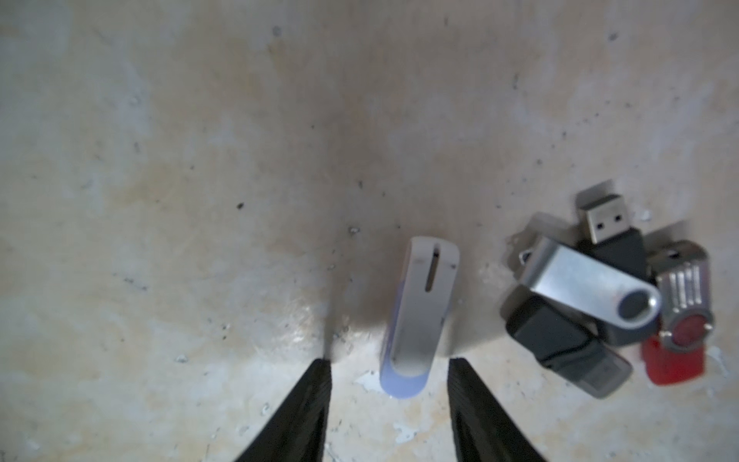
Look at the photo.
What is the white flash drive @ column 432, row 255's position relative to the fingertips, in the tool frame? Measure in centimeters. Roughly is fine.
Answer: right: 2 centimeters, up: 4 centimeters, forward: 1 centimeter
Where does the black flash drive @ column 565, row 347 sit laterally compared with the fingertips? Measure in centimeters. Roughly is fine.
Answer: right: 7 centimeters
